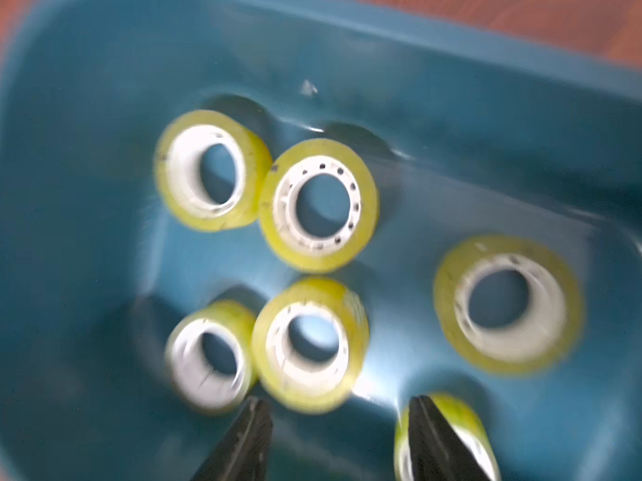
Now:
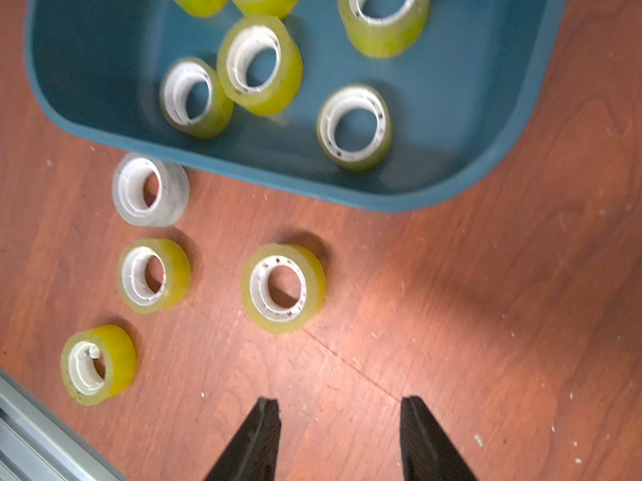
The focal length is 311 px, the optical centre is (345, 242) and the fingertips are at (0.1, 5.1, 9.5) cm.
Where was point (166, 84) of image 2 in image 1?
[175, 339]
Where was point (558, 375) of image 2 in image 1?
out of view
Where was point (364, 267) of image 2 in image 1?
out of view
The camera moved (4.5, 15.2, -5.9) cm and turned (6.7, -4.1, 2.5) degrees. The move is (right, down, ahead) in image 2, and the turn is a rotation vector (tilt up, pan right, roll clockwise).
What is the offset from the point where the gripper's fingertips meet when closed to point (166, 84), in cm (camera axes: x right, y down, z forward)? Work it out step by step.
In image 1: (175, 339)
Lens distortion: small
With the camera's turn undone = (175, 339) rotated by (-6.7, 4.1, -2.5) degrees = (201, 383)
Parallax in y = 383 - 84 = 299 px
Pixels from centre = 383 - 242 = 141 px
Depth = (focal length * move down - pixels from centre * move ahead) / parallax = (311 * 15.2 - 141 * (-5.9)) / 299 = (4727.2 - (-831.9)) / 299 = 5559.1 / 299 = 18.6 cm
Right of the camera ~ -10.7 cm
Down from the camera ~ -8.8 cm
Offset = (right, down, depth) - fingertips = (-10.7, -8.8, 18.6) - (0.1, 5.1, 9.5) = (-10.8, -13.9, 9.1) cm
Would the fingertips close on that exact spot? no
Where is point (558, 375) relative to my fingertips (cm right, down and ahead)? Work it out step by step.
In image 1: out of view, so can't triangulate
Depth ~ 15.8 cm
Right of the camera ~ 10.9 cm
Down from the camera ~ 6.3 cm
Offset = (right, down, depth) - fingertips = (10.9, 6.3, 15.8) - (0.1, 5.1, 9.5) = (10.8, 1.2, 6.3) cm
Would the fingertips close on that exact spot? no
